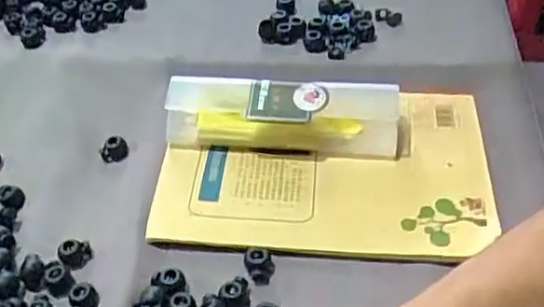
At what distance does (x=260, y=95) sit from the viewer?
0.423 meters

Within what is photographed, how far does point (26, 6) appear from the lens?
21.52 inches

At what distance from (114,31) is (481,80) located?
29.5 cm

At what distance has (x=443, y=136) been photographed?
0.435 metres

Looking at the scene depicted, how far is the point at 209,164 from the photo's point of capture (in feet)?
1.403

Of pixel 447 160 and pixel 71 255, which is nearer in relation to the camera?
pixel 71 255

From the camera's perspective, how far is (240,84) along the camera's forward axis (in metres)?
0.428

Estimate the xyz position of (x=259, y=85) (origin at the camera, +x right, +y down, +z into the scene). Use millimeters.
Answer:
(-8, -45, 427)

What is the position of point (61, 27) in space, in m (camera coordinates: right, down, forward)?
(-0.180, -0.107, 0.535)

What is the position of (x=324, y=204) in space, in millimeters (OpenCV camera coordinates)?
(32, 32, 400)

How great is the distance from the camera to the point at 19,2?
1.807 feet

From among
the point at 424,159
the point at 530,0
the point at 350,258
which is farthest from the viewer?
the point at 530,0

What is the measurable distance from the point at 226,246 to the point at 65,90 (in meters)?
0.200

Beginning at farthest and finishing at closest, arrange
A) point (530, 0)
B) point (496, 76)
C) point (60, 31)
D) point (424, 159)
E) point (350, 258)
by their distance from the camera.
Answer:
point (530, 0)
point (60, 31)
point (496, 76)
point (424, 159)
point (350, 258)

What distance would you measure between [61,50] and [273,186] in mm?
226

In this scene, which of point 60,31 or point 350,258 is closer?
point 350,258

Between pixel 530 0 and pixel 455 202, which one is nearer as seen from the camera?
pixel 455 202

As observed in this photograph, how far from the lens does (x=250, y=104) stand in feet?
1.374

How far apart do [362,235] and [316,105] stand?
88mm

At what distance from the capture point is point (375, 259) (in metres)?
0.377

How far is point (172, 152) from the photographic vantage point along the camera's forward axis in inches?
17.10

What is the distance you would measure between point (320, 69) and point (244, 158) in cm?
10.3

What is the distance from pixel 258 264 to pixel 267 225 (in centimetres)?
2.8
